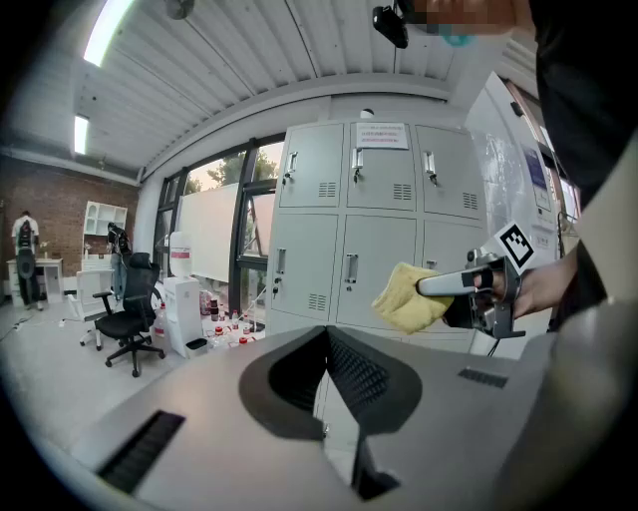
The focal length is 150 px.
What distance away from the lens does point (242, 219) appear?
5.209ft

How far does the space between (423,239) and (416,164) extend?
12.00 inches

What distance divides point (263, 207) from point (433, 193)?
1642mm

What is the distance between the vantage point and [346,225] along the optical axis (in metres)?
0.558

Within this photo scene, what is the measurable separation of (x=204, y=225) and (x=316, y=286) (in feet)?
7.177

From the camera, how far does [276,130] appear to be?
1.495 m

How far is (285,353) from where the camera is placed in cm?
6.9

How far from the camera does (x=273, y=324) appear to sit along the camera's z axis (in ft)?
2.062

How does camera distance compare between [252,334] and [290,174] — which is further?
[252,334]

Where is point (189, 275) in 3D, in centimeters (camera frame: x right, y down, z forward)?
(-141.1, 23.1, 129.0)

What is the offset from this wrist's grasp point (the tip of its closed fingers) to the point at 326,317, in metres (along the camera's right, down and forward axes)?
(0.008, 0.199, 0.459)

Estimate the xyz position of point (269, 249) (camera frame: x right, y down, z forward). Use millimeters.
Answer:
(-232, -23, 638)

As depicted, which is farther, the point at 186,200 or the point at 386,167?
the point at 186,200

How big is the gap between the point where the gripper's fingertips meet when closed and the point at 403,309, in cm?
11.9

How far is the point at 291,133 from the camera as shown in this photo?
63.2 cm

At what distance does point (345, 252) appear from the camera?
556 mm

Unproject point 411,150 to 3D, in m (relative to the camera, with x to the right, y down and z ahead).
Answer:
(0.365, -0.429, 0.494)

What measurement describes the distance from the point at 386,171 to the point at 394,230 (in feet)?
0.785

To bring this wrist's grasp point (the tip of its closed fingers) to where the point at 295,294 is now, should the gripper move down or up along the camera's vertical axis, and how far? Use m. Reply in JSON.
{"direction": "down", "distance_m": 0.115}

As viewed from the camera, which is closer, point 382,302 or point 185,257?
point 382,302

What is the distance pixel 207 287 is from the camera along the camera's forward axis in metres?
1.830

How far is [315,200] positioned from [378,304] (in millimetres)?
502

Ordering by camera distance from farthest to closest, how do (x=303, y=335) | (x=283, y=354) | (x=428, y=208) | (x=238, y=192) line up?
(x=238, y=192) → (x=428, y=208) → (x=303, y=335) → (x=283, y=354)

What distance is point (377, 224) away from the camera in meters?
0.529

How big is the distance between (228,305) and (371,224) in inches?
69.47

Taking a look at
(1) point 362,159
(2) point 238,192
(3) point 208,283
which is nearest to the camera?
(1) point 362,159

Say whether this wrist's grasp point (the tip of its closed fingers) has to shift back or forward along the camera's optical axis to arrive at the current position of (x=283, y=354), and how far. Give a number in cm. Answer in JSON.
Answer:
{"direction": "back", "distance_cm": 4.2}
